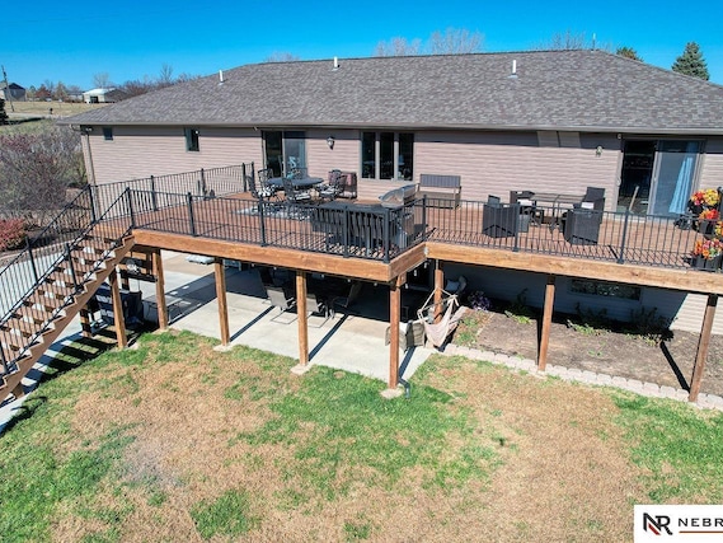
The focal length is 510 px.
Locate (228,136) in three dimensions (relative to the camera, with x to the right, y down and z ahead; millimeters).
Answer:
(-4160, -4208, 15917)

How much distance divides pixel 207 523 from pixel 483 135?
10.0 m

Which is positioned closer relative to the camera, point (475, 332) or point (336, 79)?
point (475, 332)

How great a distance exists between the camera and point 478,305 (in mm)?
12426

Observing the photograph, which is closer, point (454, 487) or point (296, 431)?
point (454, 487)

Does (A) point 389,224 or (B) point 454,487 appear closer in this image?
(B) point 454,487

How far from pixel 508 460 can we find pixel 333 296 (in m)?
6.07

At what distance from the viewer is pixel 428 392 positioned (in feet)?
28.6

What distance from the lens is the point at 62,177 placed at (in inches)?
838

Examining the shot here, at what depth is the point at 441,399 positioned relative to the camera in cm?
849

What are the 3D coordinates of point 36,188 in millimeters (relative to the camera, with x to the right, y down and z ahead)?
(-12738, -3239, 20157)

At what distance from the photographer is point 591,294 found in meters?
11.8

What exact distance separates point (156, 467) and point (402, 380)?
411 centimetres

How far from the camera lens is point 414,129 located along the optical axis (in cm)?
1281

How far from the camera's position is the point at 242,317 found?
12213 mm

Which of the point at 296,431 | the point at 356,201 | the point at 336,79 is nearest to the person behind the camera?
the point at 296,431

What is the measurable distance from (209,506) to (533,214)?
330 inches

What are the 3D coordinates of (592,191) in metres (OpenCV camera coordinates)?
(4.93, -1.71, 10.67)

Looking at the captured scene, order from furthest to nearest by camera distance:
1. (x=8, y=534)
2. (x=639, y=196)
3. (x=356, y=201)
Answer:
(x=356, y=201) → (x=639, y=196) → (x=8, y=534)

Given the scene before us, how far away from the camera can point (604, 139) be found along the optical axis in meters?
11.0

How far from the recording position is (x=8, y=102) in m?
66.2

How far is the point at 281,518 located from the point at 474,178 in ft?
30.0

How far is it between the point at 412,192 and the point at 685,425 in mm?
6967
